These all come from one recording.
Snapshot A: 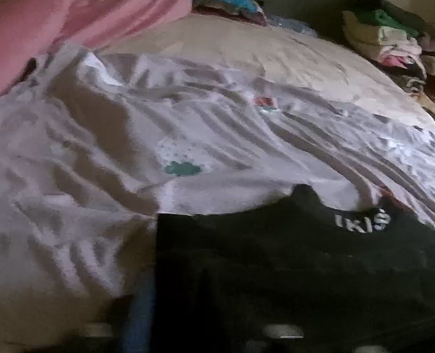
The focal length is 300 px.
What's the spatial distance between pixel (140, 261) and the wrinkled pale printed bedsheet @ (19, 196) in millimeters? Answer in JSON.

{"estimate_mm": 127}

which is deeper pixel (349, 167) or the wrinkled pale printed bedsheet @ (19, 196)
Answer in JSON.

{"estimate": "pixel (349, 167)"}

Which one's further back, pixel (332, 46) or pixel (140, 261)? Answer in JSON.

{"estimate": "pixel (332, 46)"}

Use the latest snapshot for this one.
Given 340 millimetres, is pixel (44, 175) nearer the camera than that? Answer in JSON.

{"estimate": true}

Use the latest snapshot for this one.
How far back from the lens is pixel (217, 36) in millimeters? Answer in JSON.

{"estimate_mm": 951}

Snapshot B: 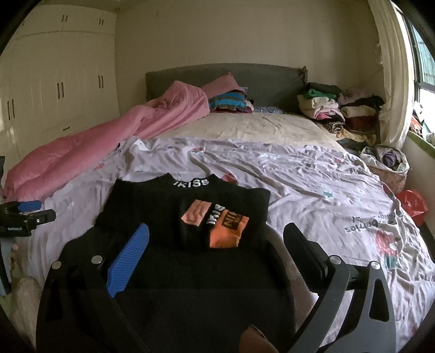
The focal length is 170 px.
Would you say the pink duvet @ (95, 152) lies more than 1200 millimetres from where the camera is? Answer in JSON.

{"estimate": false}

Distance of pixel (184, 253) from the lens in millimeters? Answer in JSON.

{"estimate_mm": 255}

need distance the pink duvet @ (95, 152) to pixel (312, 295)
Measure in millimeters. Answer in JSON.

{"estimate_mm": 845}

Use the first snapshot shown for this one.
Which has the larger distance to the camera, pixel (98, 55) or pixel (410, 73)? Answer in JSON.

{"estimate": "pixel (410, 73)"}

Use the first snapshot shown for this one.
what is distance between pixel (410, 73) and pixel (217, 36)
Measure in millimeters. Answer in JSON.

{"estimate_mm": 1164}

